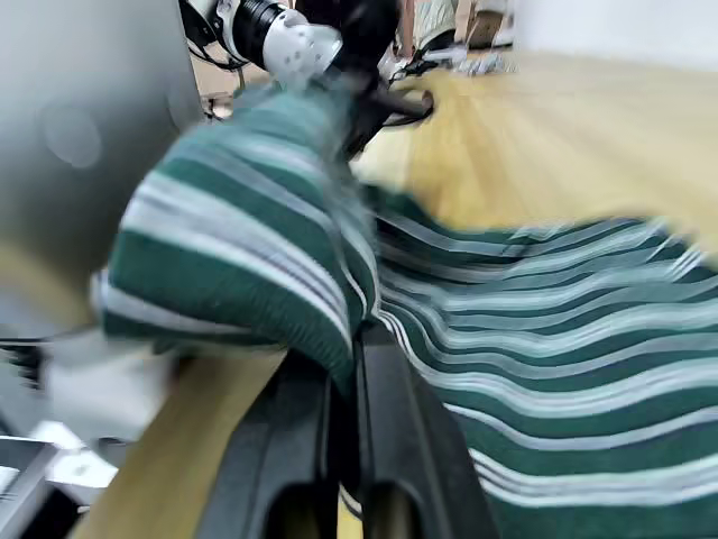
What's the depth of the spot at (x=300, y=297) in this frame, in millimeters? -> Estimated at 68 mm.
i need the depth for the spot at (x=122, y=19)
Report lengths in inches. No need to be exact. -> Approximately 6 in.
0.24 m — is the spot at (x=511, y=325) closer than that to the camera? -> yes
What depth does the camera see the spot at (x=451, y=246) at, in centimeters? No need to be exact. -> Roughly 25 cm.
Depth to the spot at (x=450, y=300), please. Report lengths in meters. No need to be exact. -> It's roughly 0.21 m from the lens.
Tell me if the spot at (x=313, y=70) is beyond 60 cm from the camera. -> no
